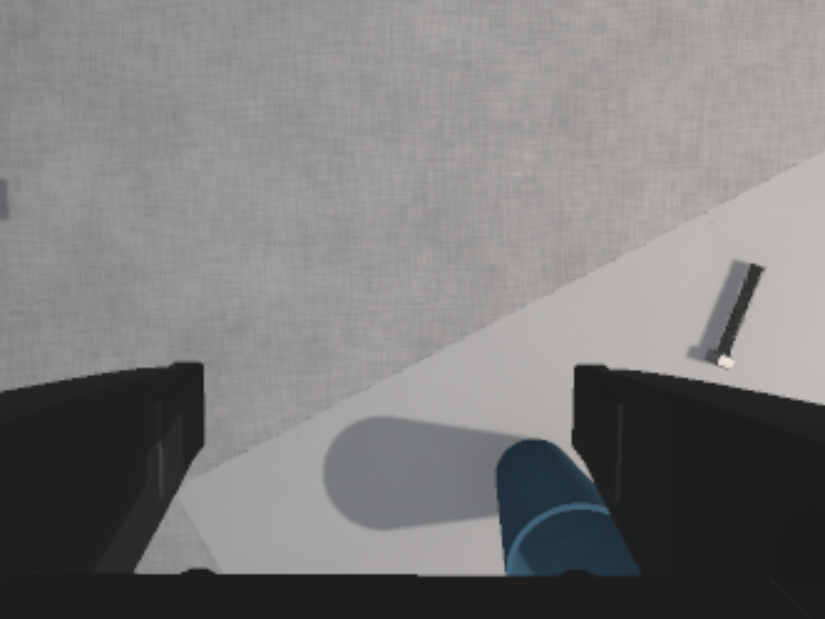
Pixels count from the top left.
Looking down the gripper's axis, the fingertips are behind the cup at 560,538 by 223 millimeters.
To line the gripper up with the bolt at 736,319, it needs to move 214 millimeters right.
Straight-line range from the fingertips to the surface at 697,43: 341 millimeters.
To line the gripper up with the cup at 560,538, it needs to move 104 millimeters right.
The planar move that aligns the end effector with the surface at 182,105 is 128 millimeters left and 108 millimeters up.
